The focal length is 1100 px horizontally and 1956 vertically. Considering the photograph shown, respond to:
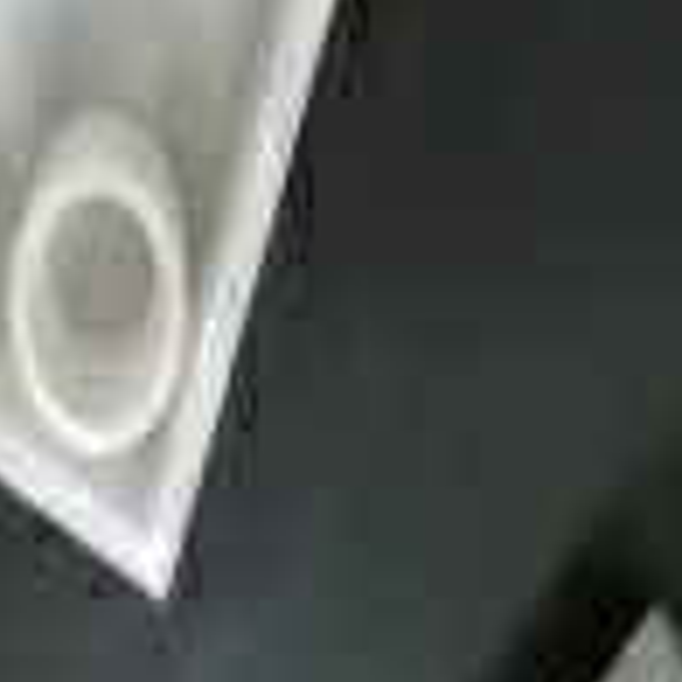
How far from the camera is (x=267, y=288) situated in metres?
0.230

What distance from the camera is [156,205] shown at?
0.198 metres

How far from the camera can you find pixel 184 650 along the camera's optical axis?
242 millimetres

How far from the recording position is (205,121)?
0.222m

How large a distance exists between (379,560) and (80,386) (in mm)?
71

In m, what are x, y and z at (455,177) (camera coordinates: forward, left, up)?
(0.231, -0.024, 0.019)

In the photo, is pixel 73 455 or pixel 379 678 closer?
pixel 73 455

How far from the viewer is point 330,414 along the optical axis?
9.32 inches

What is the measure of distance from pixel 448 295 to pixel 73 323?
0.259 ft

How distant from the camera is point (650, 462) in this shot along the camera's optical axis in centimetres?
24.8

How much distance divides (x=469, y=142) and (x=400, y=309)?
2.4cm

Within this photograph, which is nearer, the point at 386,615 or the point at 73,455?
the point at 73,455

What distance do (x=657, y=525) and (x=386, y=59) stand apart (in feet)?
0.277

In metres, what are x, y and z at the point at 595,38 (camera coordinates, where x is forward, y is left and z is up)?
(0.230, -0.051, 0.035)

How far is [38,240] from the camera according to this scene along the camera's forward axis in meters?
0.197

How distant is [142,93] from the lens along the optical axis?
8.62 inches

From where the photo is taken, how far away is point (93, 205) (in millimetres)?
220

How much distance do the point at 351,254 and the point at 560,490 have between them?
5.5 cm

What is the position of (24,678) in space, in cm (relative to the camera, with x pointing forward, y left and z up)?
(23.7, 6.9, -4.2)

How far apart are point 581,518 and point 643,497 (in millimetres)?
14
